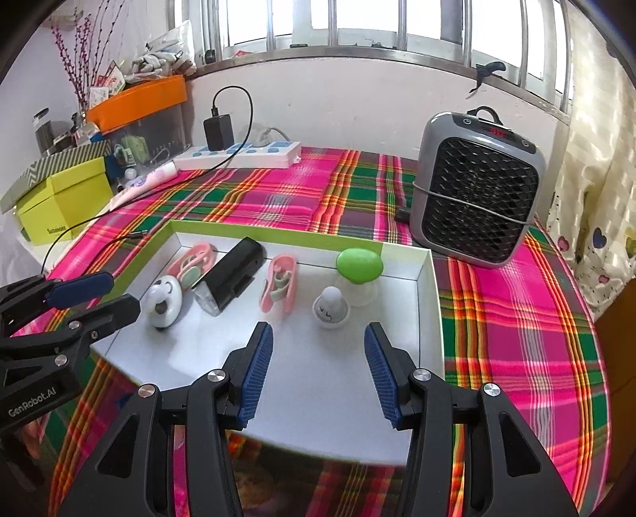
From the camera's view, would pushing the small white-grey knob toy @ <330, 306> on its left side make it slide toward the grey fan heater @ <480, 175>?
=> Yes
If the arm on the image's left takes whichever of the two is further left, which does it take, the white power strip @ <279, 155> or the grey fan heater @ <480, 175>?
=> The white power strip
